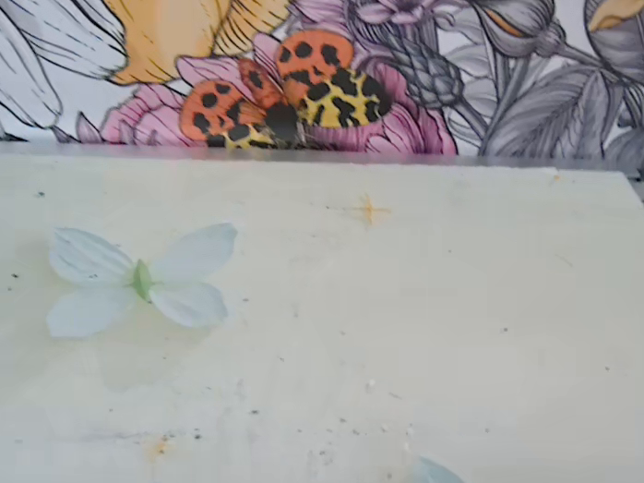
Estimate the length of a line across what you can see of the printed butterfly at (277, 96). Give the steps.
Physical size ≈ 13.7 cm
Opposite edges: (181, 129), (357, 70)
Size in pixels = √((357 - 181)² + (129 - 70)²) = 186 px
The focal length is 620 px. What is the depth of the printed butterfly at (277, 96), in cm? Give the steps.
Depth = focal length · physical size / size in pixels = 620 · 13.7 / 186 = 45.7 cm
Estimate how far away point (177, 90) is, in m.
0.439
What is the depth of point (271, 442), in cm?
27.9
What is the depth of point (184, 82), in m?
0.435
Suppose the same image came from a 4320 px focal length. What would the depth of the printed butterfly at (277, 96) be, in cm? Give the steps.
Depth = focal length · physical size / size in pixels = 4320 · 13.7 / 186 = 318.2 cm
